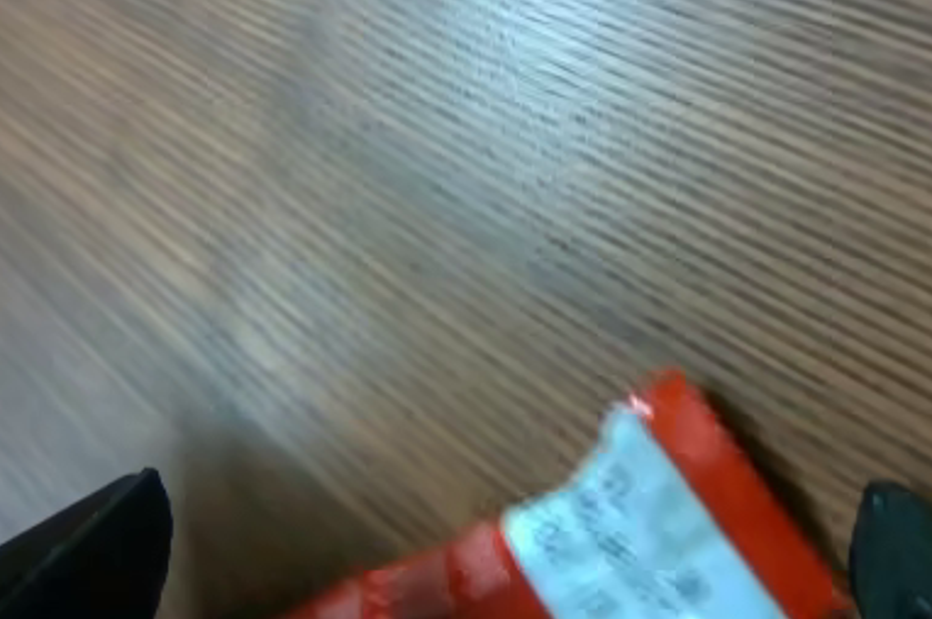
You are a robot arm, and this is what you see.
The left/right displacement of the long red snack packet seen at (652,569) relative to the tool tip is 1.9 centimeters to the right.
